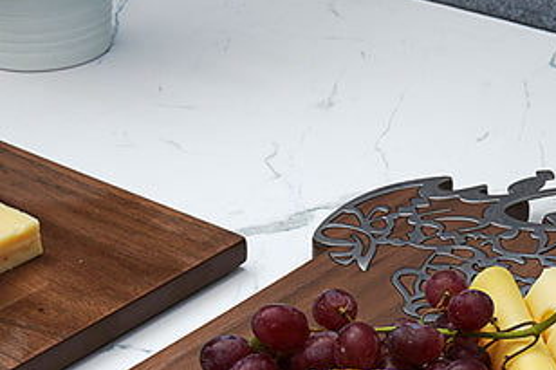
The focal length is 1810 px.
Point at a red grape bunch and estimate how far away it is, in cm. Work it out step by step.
Position in the image: (367, 345)
Edge pixels: (201, 352), (486, 342)
Apparent size = sqrt((486 - 201)^2 + (352 - 342)^2) = 285 px
True size ≈ 12.6 cm
Depth = focal length * true size / apparent size = 1810 * 12.6 / 285 = 80.0 cm
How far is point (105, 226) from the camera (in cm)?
96.0
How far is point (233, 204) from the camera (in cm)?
104.4
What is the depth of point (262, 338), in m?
0.81
